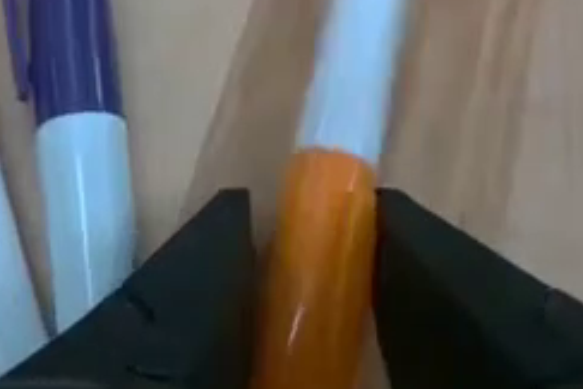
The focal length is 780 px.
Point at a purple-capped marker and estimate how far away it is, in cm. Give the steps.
Location: (63, 54)
Edge pixels: (36, 116), (121, 102)
Size in pixels = √((121 − 36)² + (116 − 102)²) = 86 px
Actual size ≈ 1.2 cm
Distance from the camera = focal length × actual size / size in pixels = 780 × 1.2 / 86 = 10.9 cm
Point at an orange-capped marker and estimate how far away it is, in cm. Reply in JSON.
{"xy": [315, 303], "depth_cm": 9.4}
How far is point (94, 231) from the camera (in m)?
0.098
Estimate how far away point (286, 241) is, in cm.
9.9
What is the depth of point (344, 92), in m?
0.109
